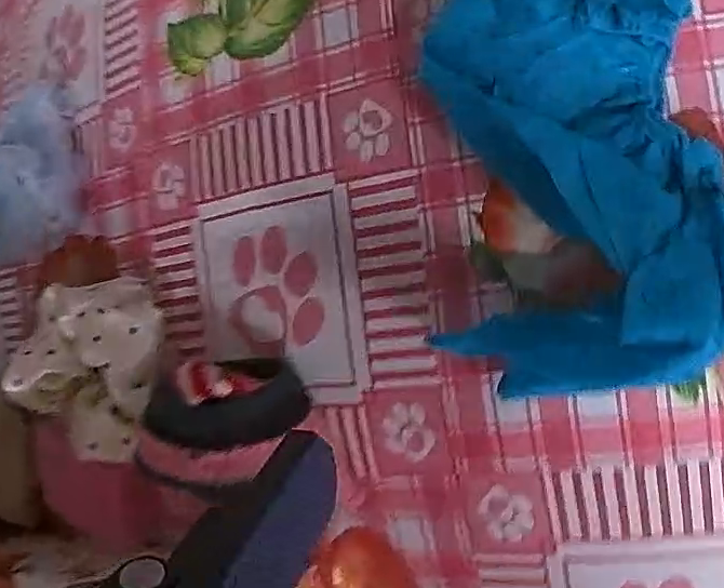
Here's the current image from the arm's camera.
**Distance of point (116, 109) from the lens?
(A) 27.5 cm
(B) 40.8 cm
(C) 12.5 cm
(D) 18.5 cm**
(A) 27.5 cm

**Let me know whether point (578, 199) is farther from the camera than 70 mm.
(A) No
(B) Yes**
(B) Yes

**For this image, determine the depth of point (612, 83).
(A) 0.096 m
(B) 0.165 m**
(B) 0.165 m

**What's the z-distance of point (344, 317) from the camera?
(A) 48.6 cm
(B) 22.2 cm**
(B) 22.2 cm

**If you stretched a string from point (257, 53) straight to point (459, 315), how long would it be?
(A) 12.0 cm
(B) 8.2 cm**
(A) 12.0 cm

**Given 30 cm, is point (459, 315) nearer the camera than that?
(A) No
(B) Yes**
(B) Yes

